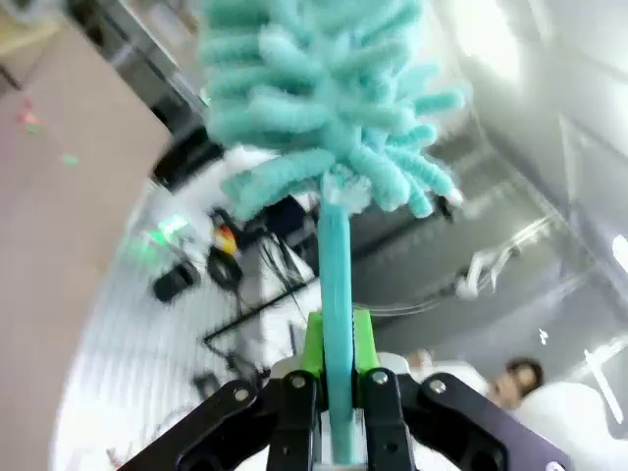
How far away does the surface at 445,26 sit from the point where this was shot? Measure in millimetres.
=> 2778
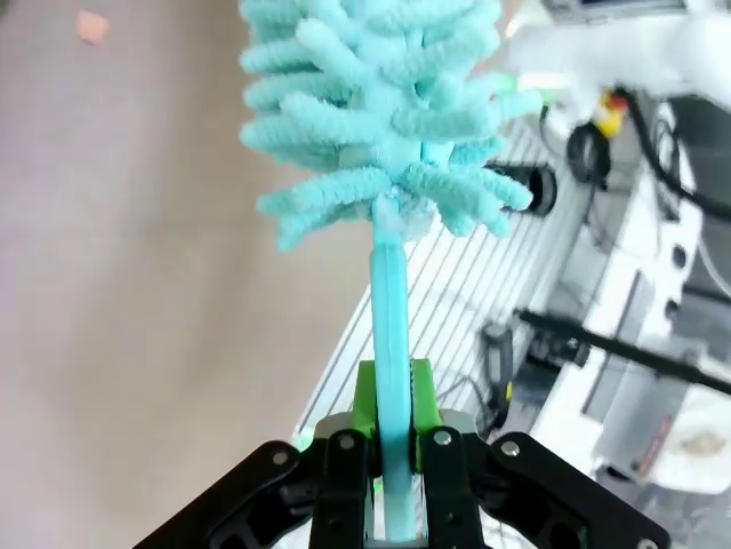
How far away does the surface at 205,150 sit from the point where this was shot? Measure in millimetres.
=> 277
